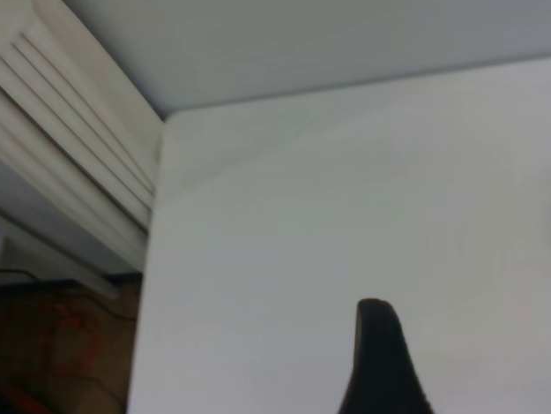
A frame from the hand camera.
Quick one: depth of the point at [360, 139]? 76.8 cm
distance camera the point at [436, 76] 78.1 cm
Using depth, how far is the point at [420, 165] from the point at [410, 72]? 15.3 cm
Looking at this photo, what's the depth of the point at [268, 325]? 68.9 cm
Compute the norm of the vector from the point at [360, 139] to the point at [436, 76]. 14.5 cm
Depth of the point at [195, 167] from the viewer? 81.8 cm
What's the camera's distance to the point at [420, 165]? 72.9 cm
What is the depth value of the point at [495, 143]? 71.6 cm
